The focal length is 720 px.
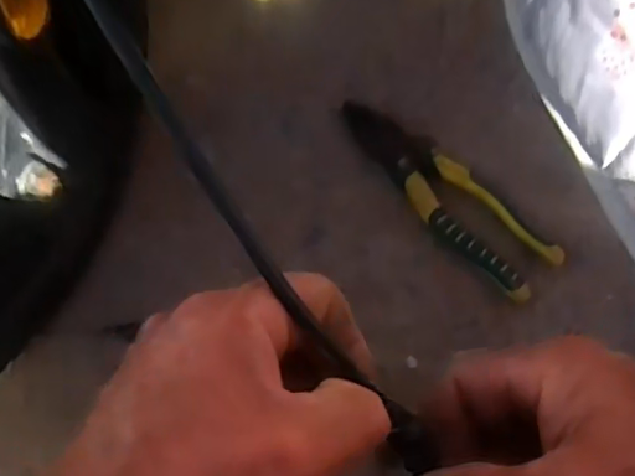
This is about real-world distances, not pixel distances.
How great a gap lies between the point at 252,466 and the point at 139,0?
37.3cm

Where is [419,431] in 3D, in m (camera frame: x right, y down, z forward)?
(0.037, 0.071, 0.251)

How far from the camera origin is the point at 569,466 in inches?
8.53

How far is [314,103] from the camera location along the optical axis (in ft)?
1.904

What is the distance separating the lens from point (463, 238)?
51.5 centimetres

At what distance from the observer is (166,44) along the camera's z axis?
60.5 centimetres

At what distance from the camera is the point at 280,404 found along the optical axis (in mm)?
202

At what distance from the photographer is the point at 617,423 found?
0.217 m

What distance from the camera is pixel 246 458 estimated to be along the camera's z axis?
18.8 centimetres

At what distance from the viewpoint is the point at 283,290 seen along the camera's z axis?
0.236 metres

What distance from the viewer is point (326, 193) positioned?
0.561m

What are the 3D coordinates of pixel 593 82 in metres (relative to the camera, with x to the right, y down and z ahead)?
(0.085, -0.046, 0.224)

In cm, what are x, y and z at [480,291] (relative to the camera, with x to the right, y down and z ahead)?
(12.0, 4.1, 51.9)
